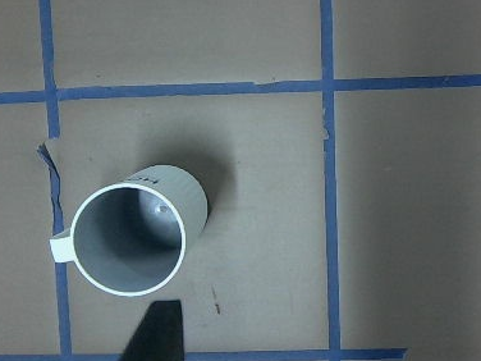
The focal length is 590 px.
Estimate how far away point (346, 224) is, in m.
0.52
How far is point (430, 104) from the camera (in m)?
0.51
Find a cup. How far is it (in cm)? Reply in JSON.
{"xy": [128, 237], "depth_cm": 50.0}
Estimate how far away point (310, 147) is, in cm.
51.3
